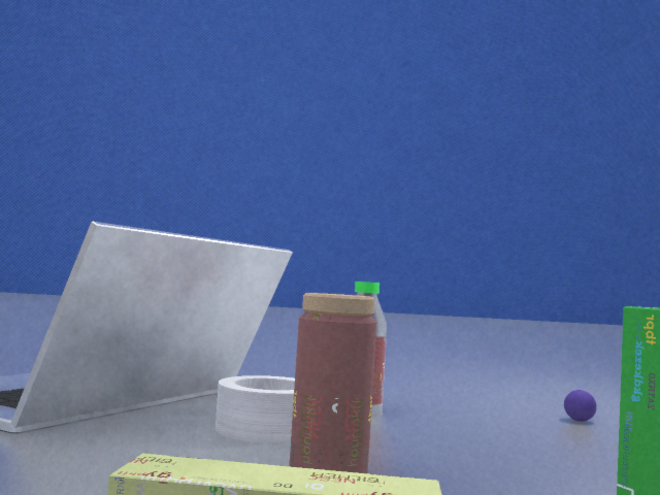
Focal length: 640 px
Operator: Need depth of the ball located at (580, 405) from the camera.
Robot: 0.809 m
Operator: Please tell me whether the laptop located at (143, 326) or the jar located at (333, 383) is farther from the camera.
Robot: The laptop
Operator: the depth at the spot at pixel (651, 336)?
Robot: 0.304 m
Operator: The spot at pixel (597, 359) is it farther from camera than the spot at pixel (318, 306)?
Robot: Yes
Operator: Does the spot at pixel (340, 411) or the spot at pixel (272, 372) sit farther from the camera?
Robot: The spot at pixel (272, 372)
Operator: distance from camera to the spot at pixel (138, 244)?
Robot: 0.613 m
